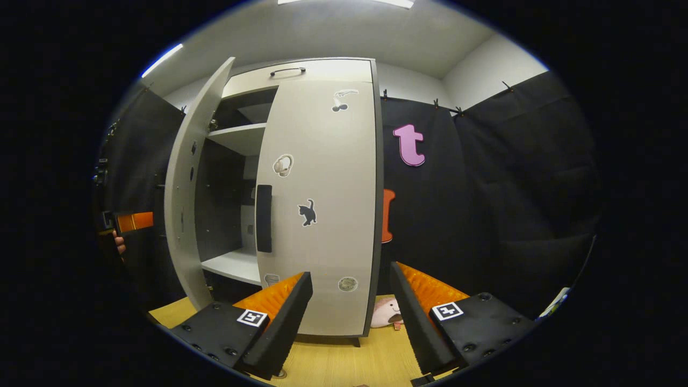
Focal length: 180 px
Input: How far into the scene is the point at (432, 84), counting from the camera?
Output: Around 1.388 meters.
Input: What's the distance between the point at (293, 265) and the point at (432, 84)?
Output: Around 2.282 meters.
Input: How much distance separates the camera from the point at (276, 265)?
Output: Around 0.340 meters.
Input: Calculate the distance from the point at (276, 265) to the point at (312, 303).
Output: Around 0.140 meters.
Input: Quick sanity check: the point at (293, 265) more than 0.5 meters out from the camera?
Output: No.
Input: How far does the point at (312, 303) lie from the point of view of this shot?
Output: Around 0.342 meters.
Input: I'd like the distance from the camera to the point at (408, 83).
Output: Around 1.378 meters.
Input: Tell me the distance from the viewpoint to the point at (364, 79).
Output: Around 0.380 meters.
